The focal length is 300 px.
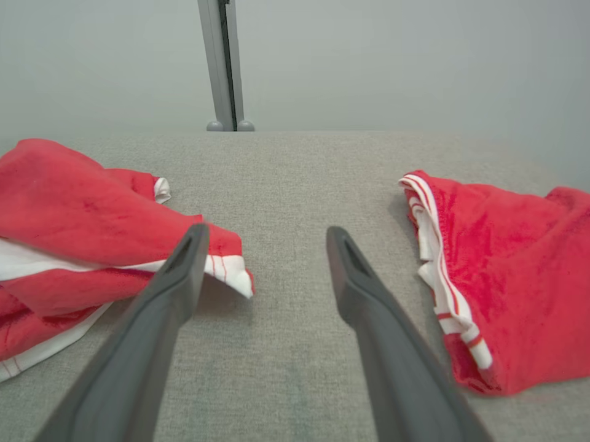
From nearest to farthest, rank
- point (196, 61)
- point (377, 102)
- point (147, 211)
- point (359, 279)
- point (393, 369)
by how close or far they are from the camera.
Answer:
1. point (393, 369)
2. point (359, 279)
3. point (147, 211)
4. point (196, 61)
5. point (377, 102)

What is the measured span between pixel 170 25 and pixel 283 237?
53.0 centimetres

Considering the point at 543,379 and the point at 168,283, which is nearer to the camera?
the point at 168,283

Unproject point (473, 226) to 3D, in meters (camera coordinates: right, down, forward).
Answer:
(0.128, 0.004, 0.226)

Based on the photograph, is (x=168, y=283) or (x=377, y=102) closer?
(x=168, y=283)

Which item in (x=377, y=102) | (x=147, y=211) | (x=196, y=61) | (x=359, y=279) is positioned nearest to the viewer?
(x=359, y=279)

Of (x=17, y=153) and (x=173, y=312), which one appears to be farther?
(x=17, y=153)

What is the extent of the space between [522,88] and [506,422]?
2.254 feet

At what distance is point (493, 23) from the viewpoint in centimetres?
54.6

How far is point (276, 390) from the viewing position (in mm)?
166

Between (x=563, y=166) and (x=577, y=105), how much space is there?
15.5cm

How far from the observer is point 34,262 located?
0.148m

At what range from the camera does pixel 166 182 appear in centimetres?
27.4

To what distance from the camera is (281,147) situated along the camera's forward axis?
363 millimetres

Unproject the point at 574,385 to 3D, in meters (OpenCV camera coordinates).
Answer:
(0.160, 0.095, 0.178)

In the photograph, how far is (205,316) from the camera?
19.1 centimetres

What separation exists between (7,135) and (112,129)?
0.290 metres

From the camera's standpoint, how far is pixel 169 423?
0.152 metres

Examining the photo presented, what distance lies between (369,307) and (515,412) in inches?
6.21

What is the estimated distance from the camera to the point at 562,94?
63.1 centimetres

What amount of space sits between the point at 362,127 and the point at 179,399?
25.28 inches

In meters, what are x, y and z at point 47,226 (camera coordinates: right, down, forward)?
(-0.135, 0.003, 0.152)

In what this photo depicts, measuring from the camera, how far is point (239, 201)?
27.2 cm
